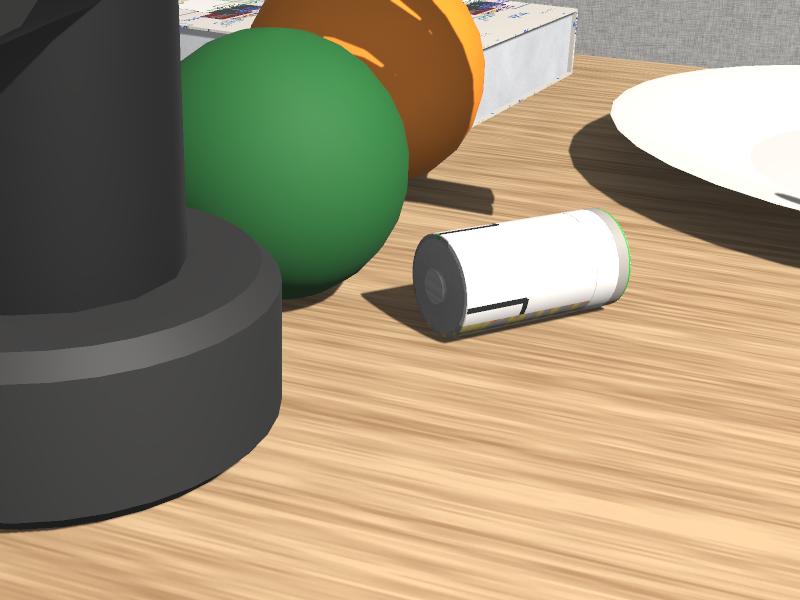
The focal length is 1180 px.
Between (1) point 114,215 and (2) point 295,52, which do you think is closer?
(1) point 114,215

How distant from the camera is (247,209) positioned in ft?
0.886

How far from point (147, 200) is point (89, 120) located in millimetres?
20

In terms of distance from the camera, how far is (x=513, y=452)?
0.241 m

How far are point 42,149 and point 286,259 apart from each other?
87mm

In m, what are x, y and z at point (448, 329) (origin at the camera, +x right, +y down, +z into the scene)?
(0.012, 0.007, 0.287)

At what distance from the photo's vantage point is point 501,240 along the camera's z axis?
285 mm

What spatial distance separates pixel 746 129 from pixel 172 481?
0.327 m

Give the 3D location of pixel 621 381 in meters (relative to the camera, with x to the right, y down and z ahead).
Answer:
(0.051, 0.019, 0.273)

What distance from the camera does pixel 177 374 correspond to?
0.677 feet

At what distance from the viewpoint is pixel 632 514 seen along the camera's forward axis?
8.72 inches

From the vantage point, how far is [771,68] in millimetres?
524

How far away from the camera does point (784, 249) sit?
1.181ft

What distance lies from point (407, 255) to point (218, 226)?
0.096m

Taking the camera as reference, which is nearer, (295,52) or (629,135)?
(295,52)

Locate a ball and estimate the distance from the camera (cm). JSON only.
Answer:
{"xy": [294, 151], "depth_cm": 26.8}

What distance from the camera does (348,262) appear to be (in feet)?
0.946

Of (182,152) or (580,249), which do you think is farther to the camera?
(580,249)
